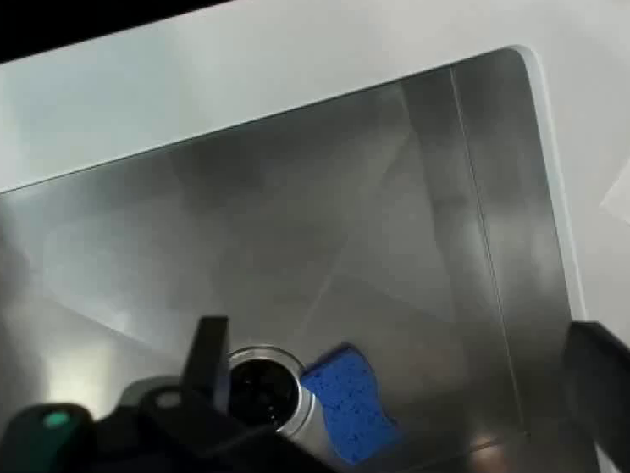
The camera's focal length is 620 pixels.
**Question:** 6 inches of clearance, enough for the blue sponge? Answer yes or no.
**Answer:** Yes

**Question:** What does the blue sponge measure lengthwise? Tell me briefly.
**Answer:** I'd put the blue sponge at 4.7 inches.

